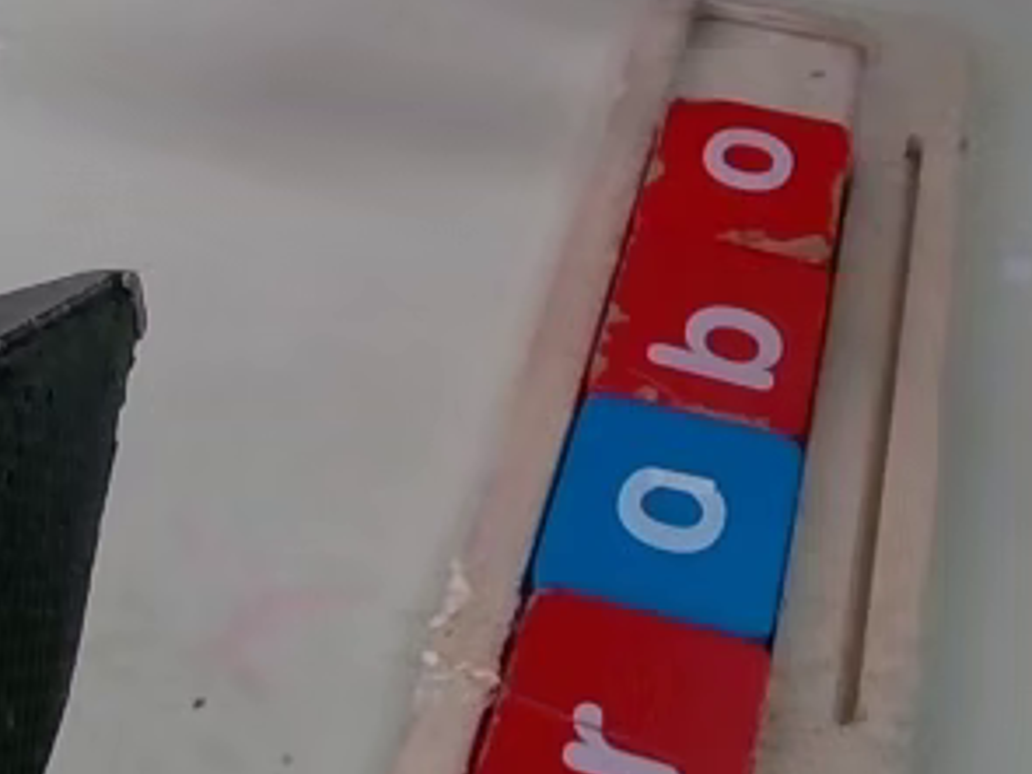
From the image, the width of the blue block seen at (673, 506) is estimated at 1.2 inches.
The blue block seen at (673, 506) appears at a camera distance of 7.0 inches.
